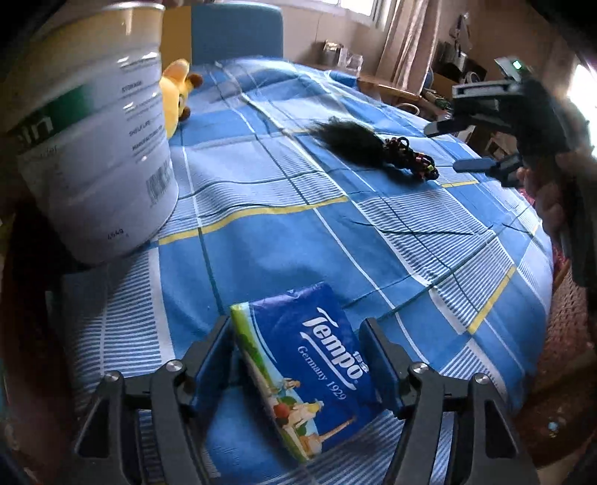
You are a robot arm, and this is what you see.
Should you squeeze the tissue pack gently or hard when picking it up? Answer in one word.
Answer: Gently
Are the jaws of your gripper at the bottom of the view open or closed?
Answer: The jaws are open, with a space between them.
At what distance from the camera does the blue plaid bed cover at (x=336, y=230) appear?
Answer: approximately 6.9 inches
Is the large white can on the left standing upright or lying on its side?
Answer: The large white can is standing upright.
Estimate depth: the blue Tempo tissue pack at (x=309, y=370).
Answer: approximately 3.3 inches
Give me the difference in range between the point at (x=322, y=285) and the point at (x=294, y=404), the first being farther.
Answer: approximately 1.4 inches
